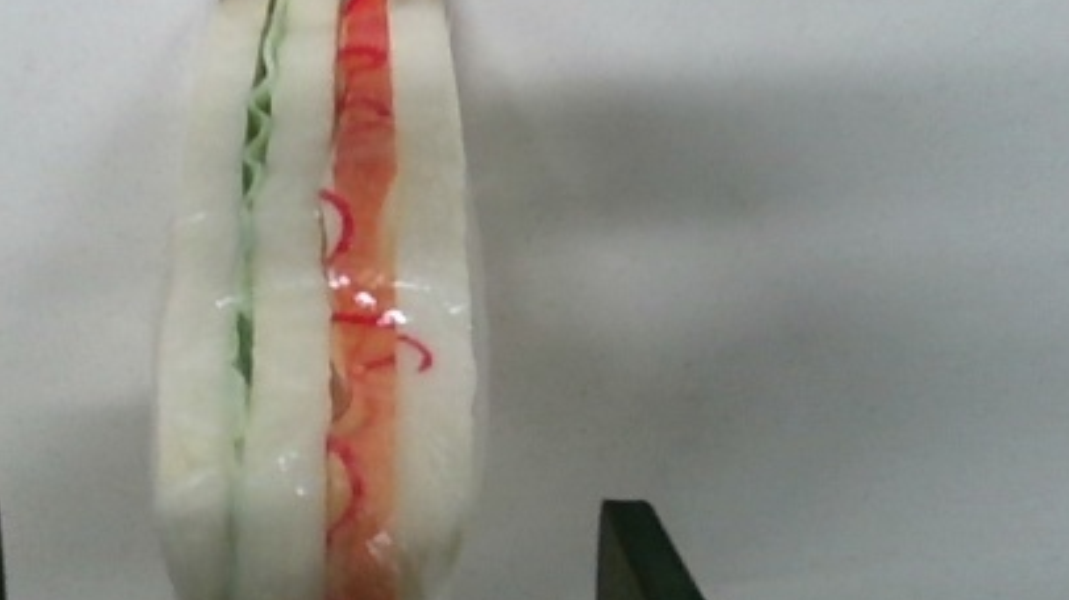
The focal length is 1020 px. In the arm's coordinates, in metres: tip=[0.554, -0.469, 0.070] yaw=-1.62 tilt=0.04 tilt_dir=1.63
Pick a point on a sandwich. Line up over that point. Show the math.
Sandwich: at (319, 382)
Where the gripper would land: (308, 514)
Gap right in the image ≈ 0.005 m
Gap up in the image ≈ 0.028 m
Image right, in the arm's axes = (cos(yaw), sin(yaw)) = (cos(-1.62), sin(-1.62)) = (-0.049, -0.999)
Image up, in the arm's axes = (-sin(yaw), cos(yaw)) = (0.999, -0.049)
Move = gap right × image right + gap up × image up = 0.005 × (-0.049, -0.999) + 0.028 × (0.999, -0.049) = (0.028, -0.006) m
Target = tip + move = (0.554, -0.469) + (0.028, -0.006) = (0.582, -0.475) m
Length of the move = √(0.028² + (-0.006)²) = 0.029 m
Lined up before moving (within 0.02 m)? 0.029 ≥ 0.02, so no
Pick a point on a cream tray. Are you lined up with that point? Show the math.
Cream tray: at (799, 122)
Where the gripper would land: (308, 514)
Gap right in the image ≈ 0.098 m
Gap up in the image ≈ 0.056 m
Image right, in the arm's axes = (cos(yaw), sin(yaw)) = (cos(-1.62), sin(-1.62)) = (-0.049, -0.999)
Image up, in the arm's axes = (-sin(yaw), cos(yaw)) = (0.999, -0.049)
Move = gap right × image right + gap up × image up = 0.098 × (-0.049, -0.999) + 0.056 × (0.999, -0.049) = (0.051, -0.101) m
Target = tip + move = (0.554, -0.469) + (0.051, -0.101) = (0.605, -0.570) m
Length of the move = √(0.051² + (-0.101)²) = 0.113 m
Lined up (within 0.02 m)? 0.113 ≥ 0.02, so no
